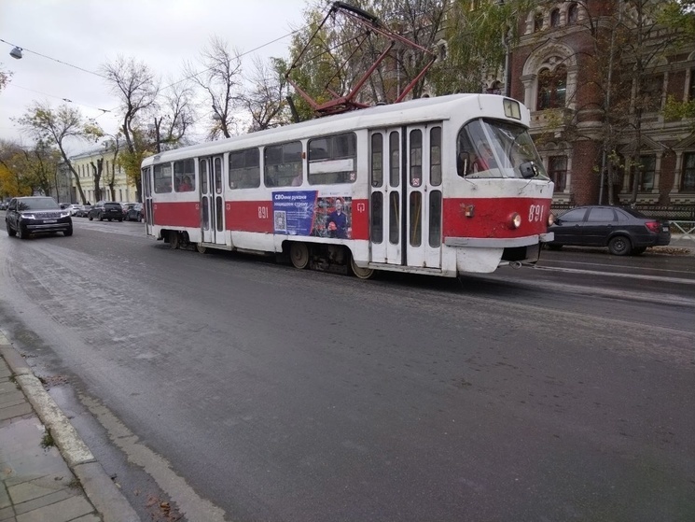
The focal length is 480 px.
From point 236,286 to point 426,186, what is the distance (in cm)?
397

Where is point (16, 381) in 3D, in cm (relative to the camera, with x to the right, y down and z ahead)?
(-310, 113, 451)

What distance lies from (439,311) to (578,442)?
3.65 metres

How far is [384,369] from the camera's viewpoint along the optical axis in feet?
15.6

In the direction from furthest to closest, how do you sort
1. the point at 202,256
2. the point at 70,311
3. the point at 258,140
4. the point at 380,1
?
the point at 380,1, the point at 202,256, the point at 258,140, the point at 70,311

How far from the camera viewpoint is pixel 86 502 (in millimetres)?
2775

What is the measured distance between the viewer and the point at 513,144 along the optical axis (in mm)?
8224

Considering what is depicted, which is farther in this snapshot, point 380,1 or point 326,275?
point 380,1

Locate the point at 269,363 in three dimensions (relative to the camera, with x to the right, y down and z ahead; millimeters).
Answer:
(-812, 1063, 4985)

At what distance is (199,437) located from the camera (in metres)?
3.60

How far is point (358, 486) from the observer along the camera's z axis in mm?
2924

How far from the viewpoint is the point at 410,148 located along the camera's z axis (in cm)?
834

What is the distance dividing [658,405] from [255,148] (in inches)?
384

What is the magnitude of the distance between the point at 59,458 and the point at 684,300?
28.2 feet

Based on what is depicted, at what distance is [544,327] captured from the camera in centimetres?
608

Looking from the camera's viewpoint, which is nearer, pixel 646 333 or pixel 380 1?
pixel 646 333

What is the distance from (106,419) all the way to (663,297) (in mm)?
8222

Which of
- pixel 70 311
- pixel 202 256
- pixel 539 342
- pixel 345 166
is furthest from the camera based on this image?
pixel 202 256

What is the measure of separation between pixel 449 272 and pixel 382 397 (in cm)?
427

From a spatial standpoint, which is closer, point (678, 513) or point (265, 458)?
point (678, 513)

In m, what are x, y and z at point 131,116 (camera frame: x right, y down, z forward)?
(-20.27, -13.54, 45.08)

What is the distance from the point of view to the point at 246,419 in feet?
12.5

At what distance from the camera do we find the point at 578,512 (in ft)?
8.68
